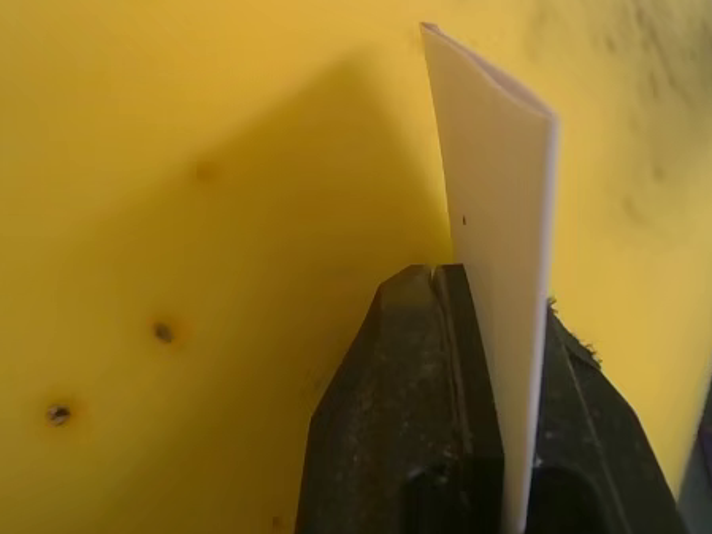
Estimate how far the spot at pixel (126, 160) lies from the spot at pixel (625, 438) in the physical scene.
70 millimeters.

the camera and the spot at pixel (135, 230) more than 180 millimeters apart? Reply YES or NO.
NO.

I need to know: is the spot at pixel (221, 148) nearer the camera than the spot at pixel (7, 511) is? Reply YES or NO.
NO.

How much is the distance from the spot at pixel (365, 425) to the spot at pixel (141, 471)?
30 millimeters.

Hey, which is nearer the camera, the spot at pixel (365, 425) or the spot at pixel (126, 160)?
The spot at pixel (365, 425).

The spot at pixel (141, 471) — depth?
76 millimeters.

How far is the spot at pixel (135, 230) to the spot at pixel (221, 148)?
19 millimeters.

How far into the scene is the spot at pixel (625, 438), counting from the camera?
64 millimeters.

